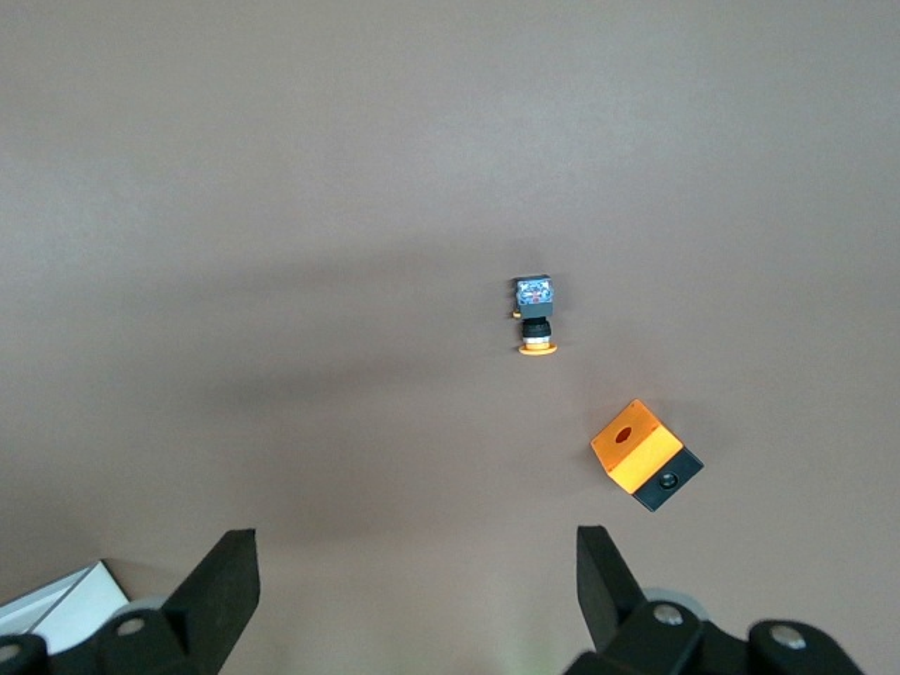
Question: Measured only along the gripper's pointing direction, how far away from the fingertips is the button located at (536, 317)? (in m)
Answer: 0.389 meters.

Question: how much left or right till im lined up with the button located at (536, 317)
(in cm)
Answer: Right 9.8 centimeters.

